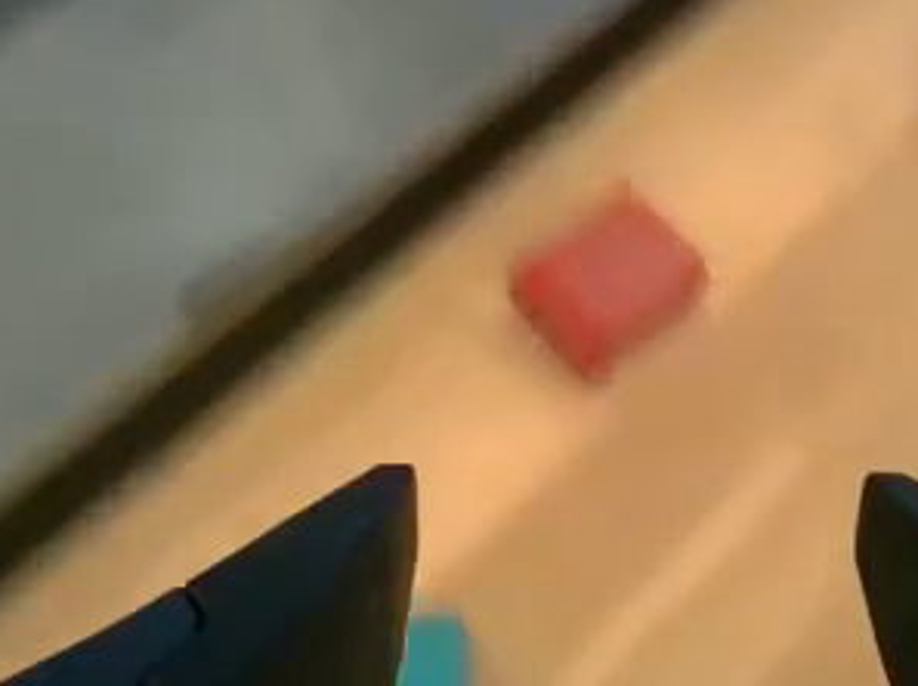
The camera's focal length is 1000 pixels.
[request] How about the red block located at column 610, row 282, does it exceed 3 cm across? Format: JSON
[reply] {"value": true}
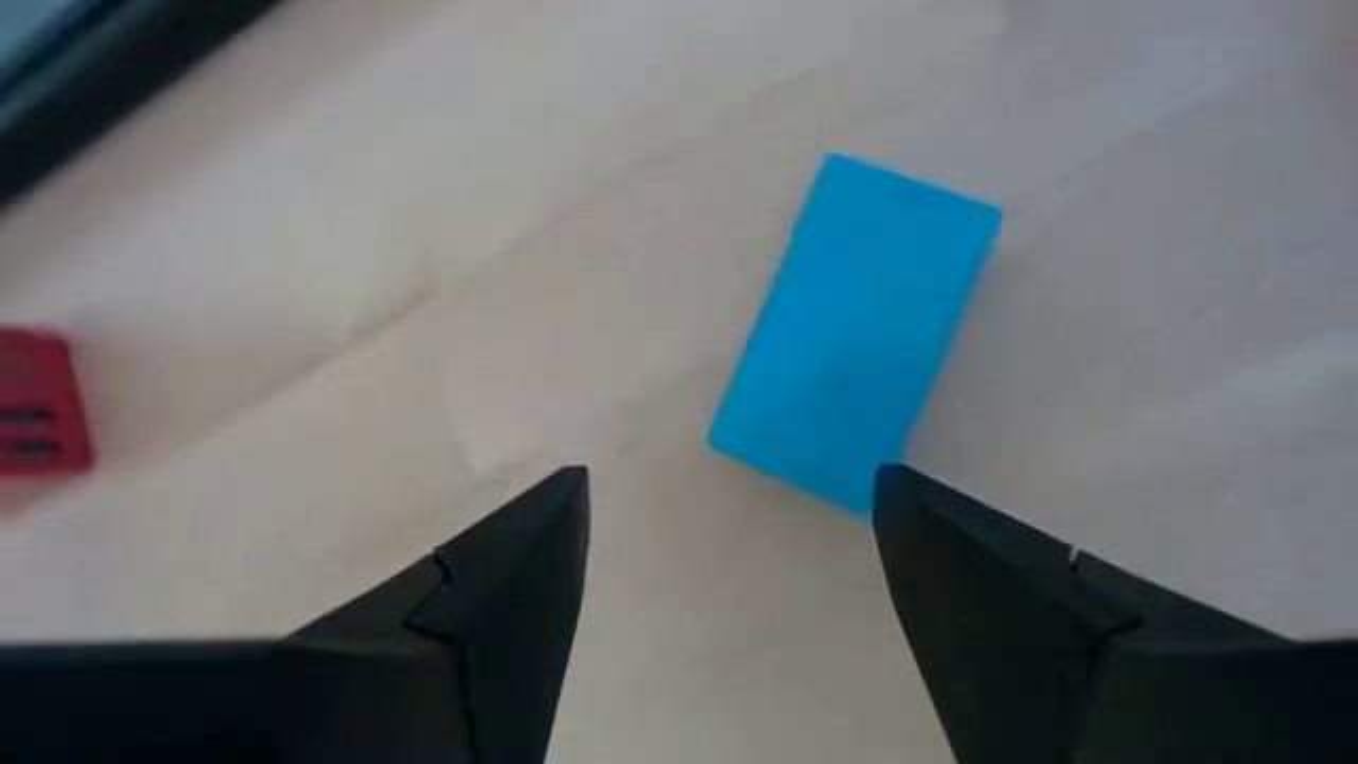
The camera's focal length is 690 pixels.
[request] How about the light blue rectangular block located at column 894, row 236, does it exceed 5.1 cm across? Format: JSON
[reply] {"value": false}
